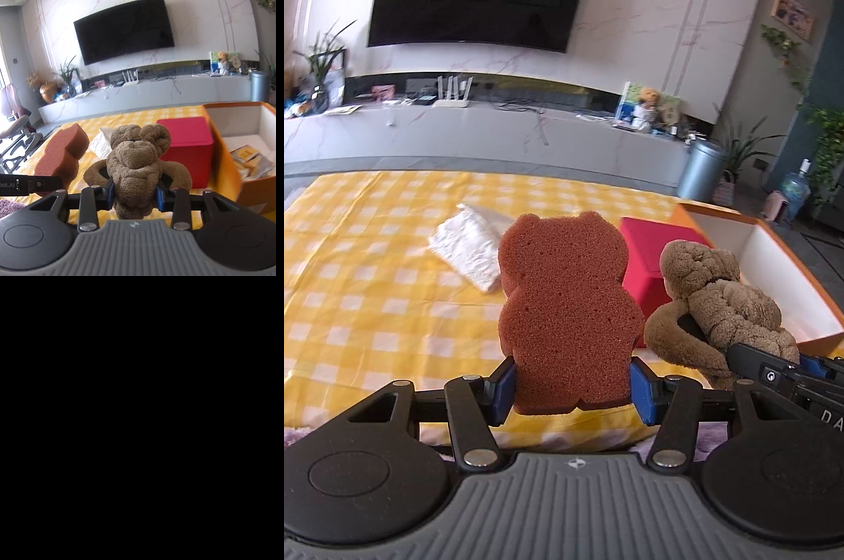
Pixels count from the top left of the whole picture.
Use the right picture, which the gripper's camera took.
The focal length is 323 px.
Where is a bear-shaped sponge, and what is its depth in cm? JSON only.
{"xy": [566, 310], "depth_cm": 14.7}
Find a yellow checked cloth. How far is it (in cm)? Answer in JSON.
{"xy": [338, 293], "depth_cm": 34.4}
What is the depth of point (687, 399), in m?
0.092
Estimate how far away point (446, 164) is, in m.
1.608
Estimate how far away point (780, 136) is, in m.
2.081
